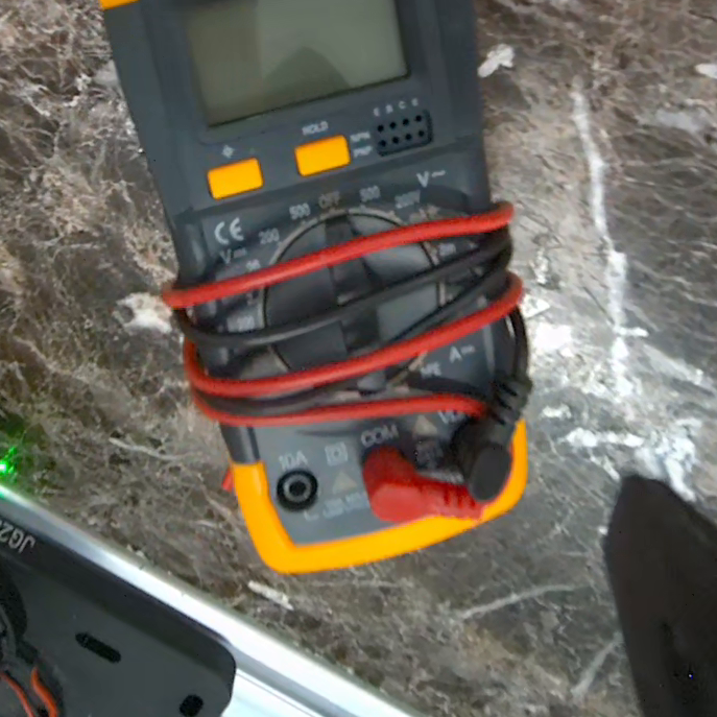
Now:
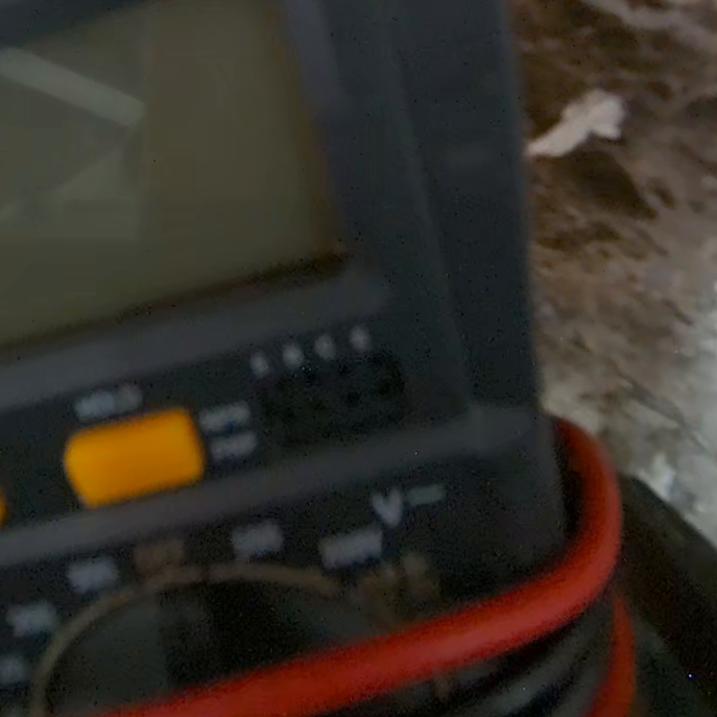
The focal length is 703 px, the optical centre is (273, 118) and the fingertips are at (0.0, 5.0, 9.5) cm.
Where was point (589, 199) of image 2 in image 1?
[500, 100]
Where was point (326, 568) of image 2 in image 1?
[396, 209]
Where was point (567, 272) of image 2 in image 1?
[491, 141]
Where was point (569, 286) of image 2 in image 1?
[492, 149]
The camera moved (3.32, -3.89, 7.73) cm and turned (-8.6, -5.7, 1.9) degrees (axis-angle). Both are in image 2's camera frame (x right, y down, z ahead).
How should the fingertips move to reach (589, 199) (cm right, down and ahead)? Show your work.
Same point in image 1: (500, 100)
Lens distortion: small
Corrected for the turn = (500, 100) rotated by (8.6, 5.7, -1.9) degrees = (582, -19)
Disparity in y = -19 - 199 = -218 px
Pixels from centre = -19 - 118 = -137 px
Depth = (focal length * move down - pixels from centre * move ahead) / disparity = (703 * (-3.89) - (-137) * 7.73) / (-218) = (-2734.67 - (-1059.01)) / (-218) = -1675.66 / (-218) = 7.7 cm
Right of the camera = (x - centre x) * depth / focal length = (589 - 273) * 7.7 / 703 = 3.5 cm
Down from the camera = (y - centre y) * depth / focal length = (199 - 118) * 7.7 / 703 = 0.9 cm
Offset = (right, down, depth) - fingertips = (3.5, 0.9, 7.7) - (0.0, 5.0, 9.5) = (3.5, -4.1, -1.8) cm
Would closing now pinch that exact spot? no
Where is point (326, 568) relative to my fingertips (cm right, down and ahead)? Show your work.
Same point in image 1: (396, 209)
Lens distortion: small
Corrected for the turn = (396, 209) rotated by (8.6, 5.7, -1.9) degrees = (470, 98)
Disparity in y = 98 - 568 = -470 px
Pixels from centre = 98 - 118 = -20 px
Depth = (focal length * move down - pixels from centre * move ahead) / disparity = (703 * (-3.89) - (-20) * 7.73) / (-470) = (-2734.67 - (-154.6)) / (-470) = -2580.07 / (-470) = 5.5 cm
Right of the camera ≈ 0.4 cm
Down from the camera ≈ 3.3 cm
Offset = (right, down, depth) - fingertips = (0.4, 3.3, 5.5) - (0.0, 5.0, 9.5) = (0.4, -1.7, -4.0) cm
Would closing now pinch that exact spot? no
